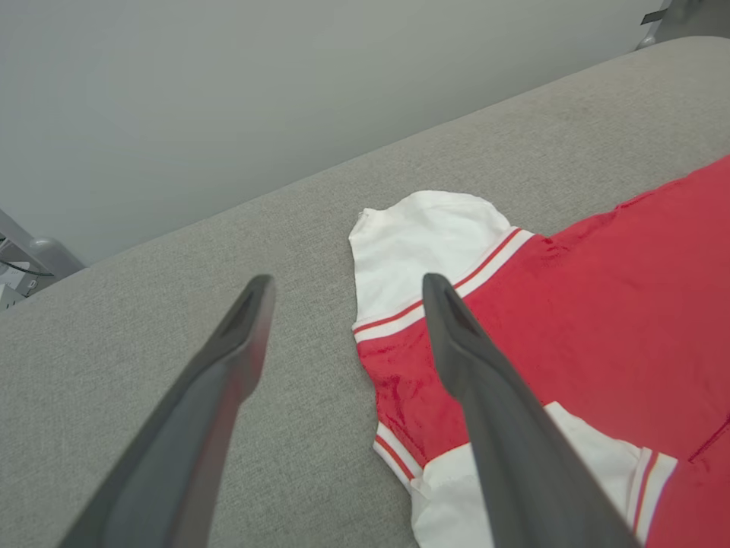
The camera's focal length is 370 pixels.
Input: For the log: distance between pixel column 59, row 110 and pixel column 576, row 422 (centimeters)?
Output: 60 cm.
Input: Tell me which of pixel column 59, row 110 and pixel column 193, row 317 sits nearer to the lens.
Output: Pixel column 193, row 317.
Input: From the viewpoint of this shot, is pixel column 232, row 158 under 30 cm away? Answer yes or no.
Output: No.
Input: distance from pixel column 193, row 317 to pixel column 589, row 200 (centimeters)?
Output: 36 cm.
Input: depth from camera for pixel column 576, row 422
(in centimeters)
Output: 23 cm.
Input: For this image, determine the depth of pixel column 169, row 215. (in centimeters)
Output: 59 cm.
